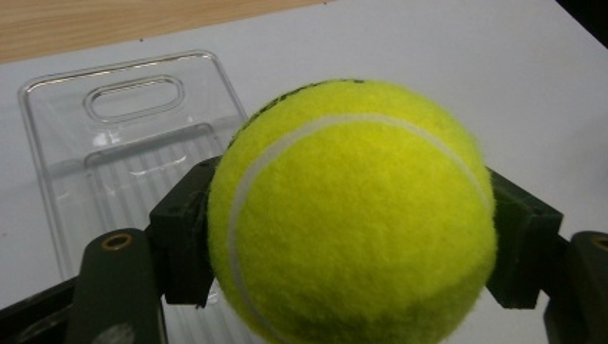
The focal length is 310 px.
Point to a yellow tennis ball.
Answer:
[352, 215]

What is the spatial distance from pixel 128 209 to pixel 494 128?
1.166ft

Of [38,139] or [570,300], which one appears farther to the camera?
[38,139]

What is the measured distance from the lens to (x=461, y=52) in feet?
1.24

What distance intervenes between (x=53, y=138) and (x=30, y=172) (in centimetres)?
5.5

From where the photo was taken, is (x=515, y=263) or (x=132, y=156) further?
(x=132, y=156)

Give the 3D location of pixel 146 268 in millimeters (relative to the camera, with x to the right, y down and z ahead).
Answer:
(-30, 19, 60)

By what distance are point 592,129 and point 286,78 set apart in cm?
37.3

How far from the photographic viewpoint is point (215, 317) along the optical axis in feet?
0.66

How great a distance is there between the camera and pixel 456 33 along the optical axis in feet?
1.29

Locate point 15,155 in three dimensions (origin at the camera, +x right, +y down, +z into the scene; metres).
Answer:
(-0.202, -0.012, 0.216)

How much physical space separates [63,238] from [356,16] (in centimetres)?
35.2

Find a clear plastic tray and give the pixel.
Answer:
(65, 144)

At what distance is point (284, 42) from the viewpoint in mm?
318

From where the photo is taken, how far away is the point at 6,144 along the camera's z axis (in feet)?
0.72

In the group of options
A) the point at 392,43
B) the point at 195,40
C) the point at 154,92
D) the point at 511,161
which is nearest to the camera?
the point at 154,92

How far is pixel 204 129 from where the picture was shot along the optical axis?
0.26 meters

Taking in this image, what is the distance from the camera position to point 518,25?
0.43 meters

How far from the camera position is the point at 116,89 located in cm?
18.6
